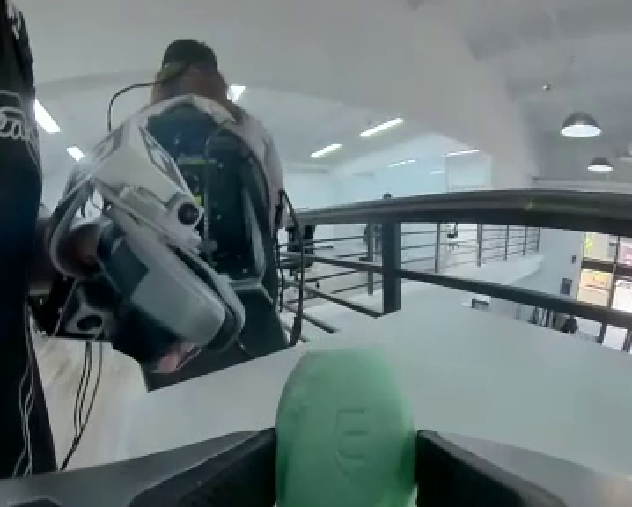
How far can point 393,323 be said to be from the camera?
1.607 feet

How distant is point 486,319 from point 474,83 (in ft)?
16.41

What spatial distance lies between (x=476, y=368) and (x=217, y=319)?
0.34 metres

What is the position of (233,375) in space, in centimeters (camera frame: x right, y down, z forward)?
(-12.2, 17.1, 34.8)

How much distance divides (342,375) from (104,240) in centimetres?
16.5

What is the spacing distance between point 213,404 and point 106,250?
231 millimetres

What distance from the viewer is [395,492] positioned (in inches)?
2.57

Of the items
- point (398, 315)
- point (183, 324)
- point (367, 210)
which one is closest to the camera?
point (183, 324)

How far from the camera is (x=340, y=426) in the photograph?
7.7cm

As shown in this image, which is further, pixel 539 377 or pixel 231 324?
pixel 539 377

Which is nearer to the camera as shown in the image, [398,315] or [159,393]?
[159,393]

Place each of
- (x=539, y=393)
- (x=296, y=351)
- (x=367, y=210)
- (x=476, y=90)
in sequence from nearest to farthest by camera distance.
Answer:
(x=539, y=393) < (x=296, y=351) < (x=367, y=210) < (x=476, y=90)

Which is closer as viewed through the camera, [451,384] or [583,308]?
[451,384]

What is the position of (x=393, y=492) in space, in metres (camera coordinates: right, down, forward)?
(0.025, 0.080, 0.065)

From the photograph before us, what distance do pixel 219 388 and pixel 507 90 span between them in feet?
20.24

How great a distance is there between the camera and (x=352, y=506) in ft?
0.21

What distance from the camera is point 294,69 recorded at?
2.79m

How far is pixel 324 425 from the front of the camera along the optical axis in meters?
0.08

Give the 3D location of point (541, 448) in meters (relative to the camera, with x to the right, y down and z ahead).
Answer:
(0.207, 0.171, 0.150)

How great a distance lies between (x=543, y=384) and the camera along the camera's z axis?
23.8cm

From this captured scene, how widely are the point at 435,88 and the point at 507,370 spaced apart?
14.644ft

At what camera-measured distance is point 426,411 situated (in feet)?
0.78

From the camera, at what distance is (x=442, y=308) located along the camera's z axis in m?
0.54
